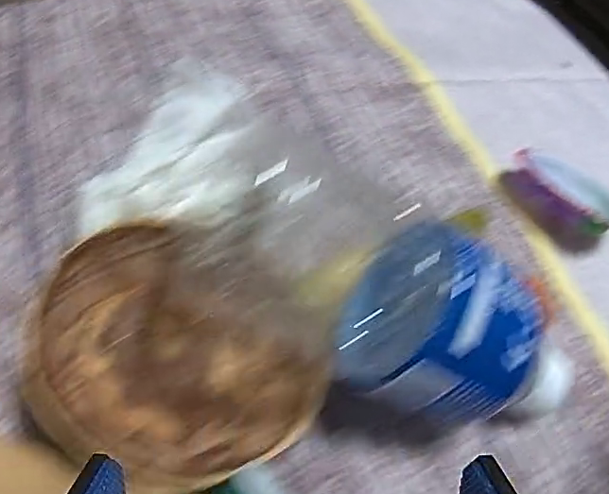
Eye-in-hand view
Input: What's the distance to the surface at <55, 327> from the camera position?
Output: 184 millimeters
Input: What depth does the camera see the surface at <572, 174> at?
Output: 317 millimeters
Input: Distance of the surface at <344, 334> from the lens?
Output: 178 millimeters
